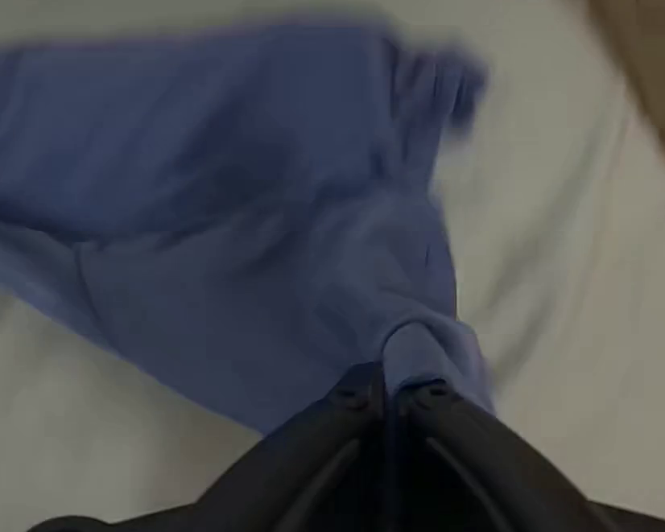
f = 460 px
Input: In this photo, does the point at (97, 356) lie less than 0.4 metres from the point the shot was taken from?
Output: yes
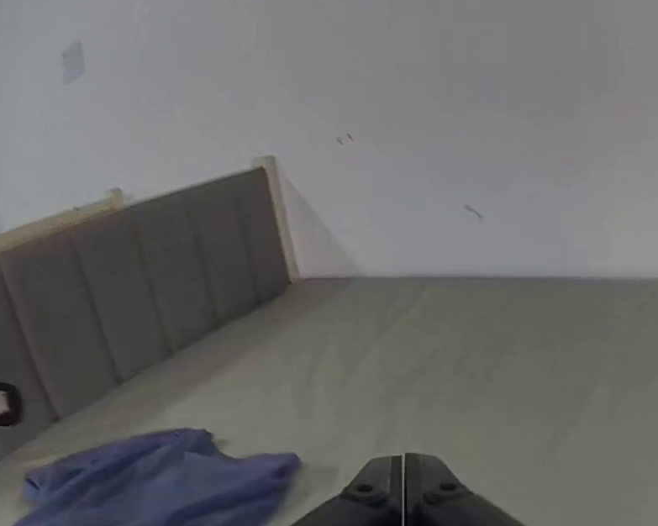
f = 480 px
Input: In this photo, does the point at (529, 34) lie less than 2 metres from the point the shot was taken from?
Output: yes
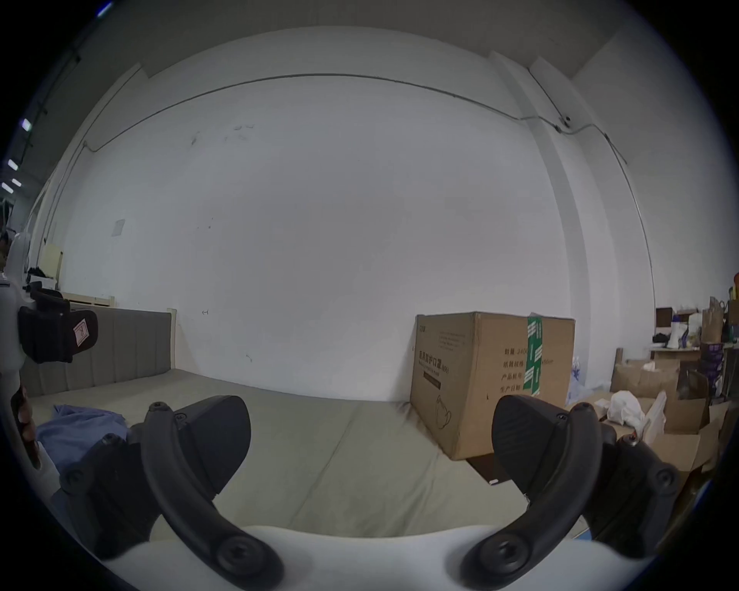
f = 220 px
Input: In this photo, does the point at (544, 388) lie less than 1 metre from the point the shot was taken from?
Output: yes
